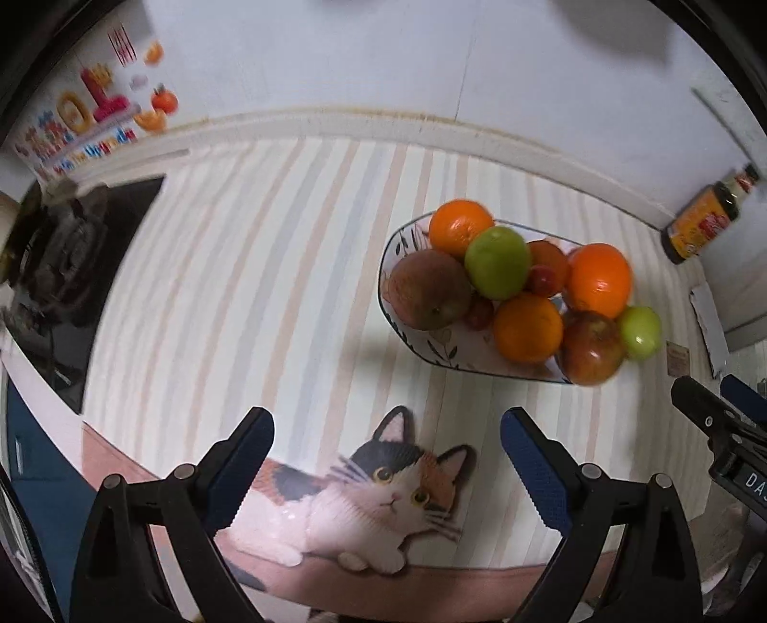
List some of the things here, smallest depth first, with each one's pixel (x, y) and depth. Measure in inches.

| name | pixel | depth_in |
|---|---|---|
| red apple | [592, 348] | 7.4 |
| green apple | [497, 262] | 7.8 |
| orange fruit | [599, 280] | 8.2 |
| orange fruit | [528, 328] | 8.3 |
| small red fruit | [542, 281] | 8.3 |
| orange fruit | [544, 252] | 8.9 |
| orange fruit | [457, 223] | 9.2 |
| small red fruit | [480, 315] | 9.4 |
| white oval plate | [457, 347] | 9.8 |

